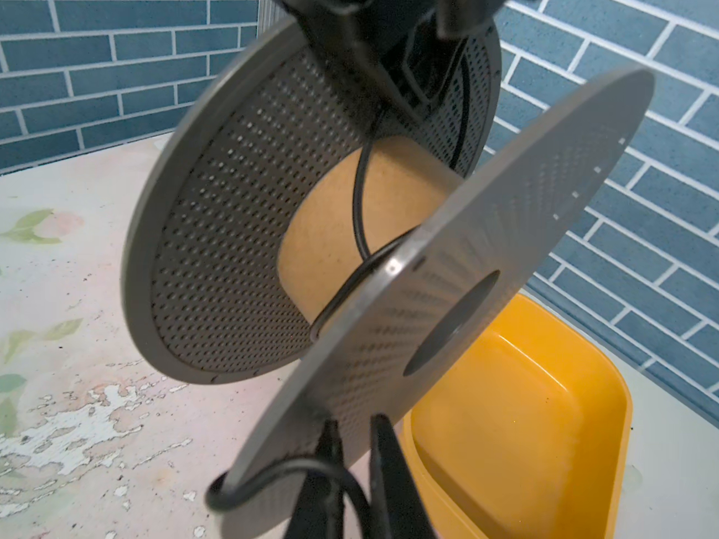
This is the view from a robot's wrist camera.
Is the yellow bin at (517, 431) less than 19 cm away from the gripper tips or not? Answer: Nope.
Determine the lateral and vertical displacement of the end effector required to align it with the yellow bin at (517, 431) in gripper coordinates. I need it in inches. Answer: 6.8 in right, 10.3 in down.
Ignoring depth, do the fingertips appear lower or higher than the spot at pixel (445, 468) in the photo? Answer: Higher.
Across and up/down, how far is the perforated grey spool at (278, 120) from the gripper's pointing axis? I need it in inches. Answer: 0.8 in left, 2.4 in up.
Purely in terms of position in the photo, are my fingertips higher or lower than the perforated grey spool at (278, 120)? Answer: Lower.
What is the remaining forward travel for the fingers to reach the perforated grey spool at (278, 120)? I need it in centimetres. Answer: 5.4 cm.
